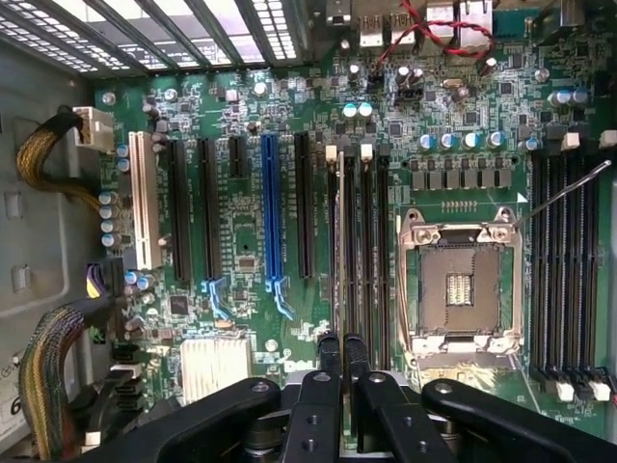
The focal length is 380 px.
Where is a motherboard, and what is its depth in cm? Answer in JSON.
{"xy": [257, 251], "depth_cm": 24.8}
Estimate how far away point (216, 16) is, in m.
0.177
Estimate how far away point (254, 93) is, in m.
0.240
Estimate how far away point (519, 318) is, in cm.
23.7
